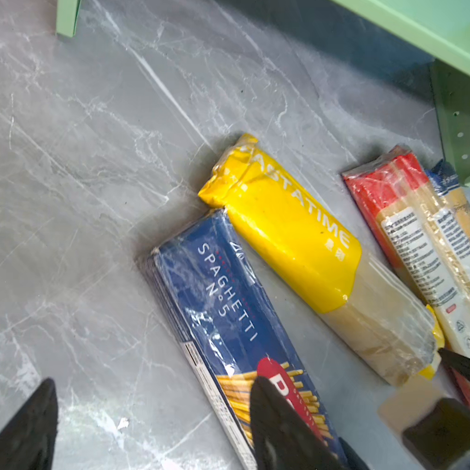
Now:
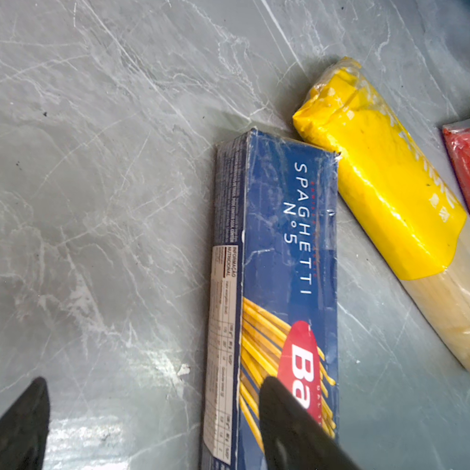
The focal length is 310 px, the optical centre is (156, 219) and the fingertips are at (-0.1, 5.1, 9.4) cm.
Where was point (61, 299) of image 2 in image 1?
[9, 377]
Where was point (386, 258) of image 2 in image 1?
[301, 296]
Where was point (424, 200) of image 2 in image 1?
[320, 245]
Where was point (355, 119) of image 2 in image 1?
[249, 190]
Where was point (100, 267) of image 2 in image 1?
[42, 344]
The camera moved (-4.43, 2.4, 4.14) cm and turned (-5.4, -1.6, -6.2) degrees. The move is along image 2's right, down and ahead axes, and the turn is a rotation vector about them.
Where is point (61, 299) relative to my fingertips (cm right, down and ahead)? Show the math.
In image 1: (9, 377)
Lens distortion: small
Without the rotation = (9, 377) rotated by (5.4, 1.6, 6.2) degrees = (11, 325)
Shift in x = 11 − 61 = -50 px
Pixels from centre = 11 − 156 = -145 px
Depth = (focal length × move right − pixels from centre × move ahead) / shift = (310 × (-4.43) − (-145) × 4.14) / (-50) = (-1373.3 − (-600.3)) / (-50) = -773 / (-50) = 15.5 cm
Right of the camera ≈ -4.7 cm
Down from the camera ≈ 3.8 cm
Offset = (right, down, depth) − fingertips = (-4.7, 3.8, 15.5) − (-0.1, 5.1, 9.4) = (-4.6, -1.3, 6.1) cm
Is that point where the fingertips would close? no
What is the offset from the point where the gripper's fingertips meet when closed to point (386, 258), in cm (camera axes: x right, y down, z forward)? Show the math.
In image 1: (301, 296)
Lens distortion: small
Without the rotation = (301, 296) rotated by (5.4, 1.6, 6.2) degrees = (301, 282)
Shift in x = 301 − 386 = -85 px
Pixels from centre = 301 − 156 = 145 px
Depth = (focal length × move right − pixels from centre × move ahead) / shift = (310 × (-4.43) − 145 × 4.14) / (-85) = (-1373.3 − 600.3) / (-85) = -1973.6 / (-85) = 23.2 cm
Right of the camera ≈ 17.3 cm
Down from the camera ≈ 2.7 cm
Offset = (right, down, depth) − fingertips = (17.3, 2.7, 23.2) − (-0.1, 5.1, 9.4) = (17.4, -2.4, 13.8) cm
Is that point where the fingertips would close? no
